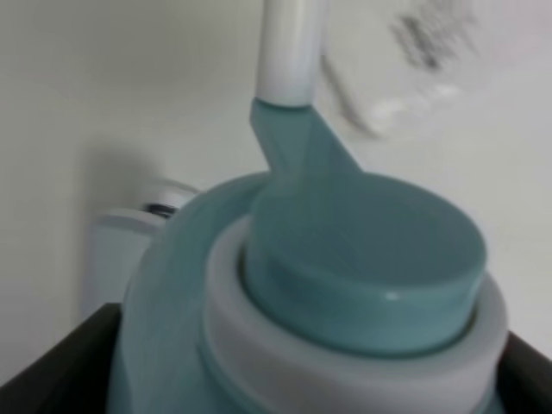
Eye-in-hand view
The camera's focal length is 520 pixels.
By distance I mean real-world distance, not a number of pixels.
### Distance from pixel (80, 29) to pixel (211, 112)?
I get 9.0cm.

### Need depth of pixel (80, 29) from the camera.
Pixel (80, 29) sits about 31.0cm away.

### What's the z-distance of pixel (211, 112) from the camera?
It's roughly 31.1cm from the lens.

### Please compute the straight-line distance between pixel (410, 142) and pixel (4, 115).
About 24.2cm, straight-line.

